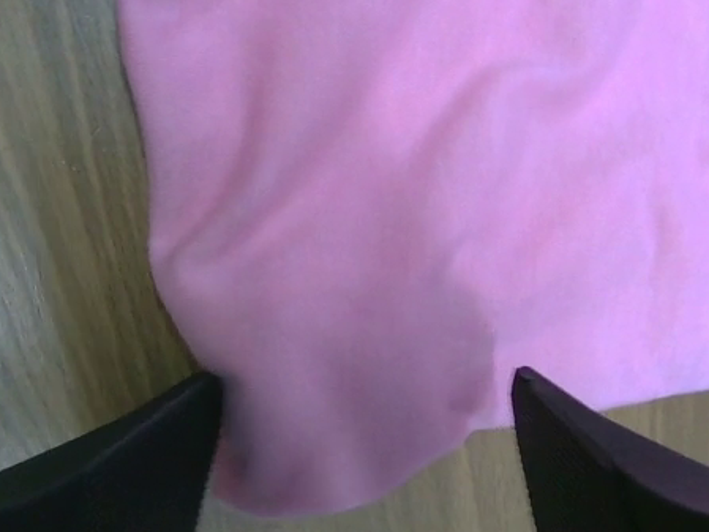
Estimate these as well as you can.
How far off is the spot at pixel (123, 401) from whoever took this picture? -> The depth is 14.8 cm.
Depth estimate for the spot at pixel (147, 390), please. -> Depth: 14.9 cm.
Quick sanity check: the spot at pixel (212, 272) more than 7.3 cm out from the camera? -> Yes.
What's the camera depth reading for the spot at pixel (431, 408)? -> That's 15.3 cm.
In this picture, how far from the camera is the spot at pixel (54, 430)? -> Around 14.4 cm.
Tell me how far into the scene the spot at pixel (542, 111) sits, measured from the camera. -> 15.3 cm from the camera.
